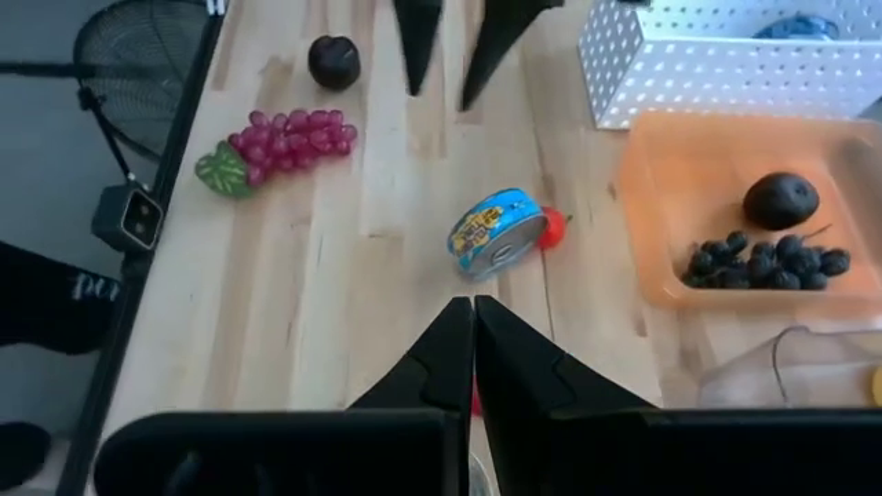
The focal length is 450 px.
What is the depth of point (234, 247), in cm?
41.8
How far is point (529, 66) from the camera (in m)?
0.542
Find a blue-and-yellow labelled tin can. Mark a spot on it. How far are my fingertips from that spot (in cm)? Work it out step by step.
Where the fingertips would meet: pixel (482, 321), depth: about 10.9 cm
Blue-and-yellow labelled tin can: pixel (498, 232), depth: about 34.6 cm
Forward = object depth - fingertip depth = 34.6 - 10.9 = 23.7 cm
Right of the fingertips: about 3.5 cm
Down from the fingertips: about -2.9 cm
Straight-line distance = sqrt(forward^2 + right^2 + down^2) = sqrt(23.7^2 + 3.5^2 + (-2.9)^2) = 24.1 cm
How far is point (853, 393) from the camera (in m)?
0.384
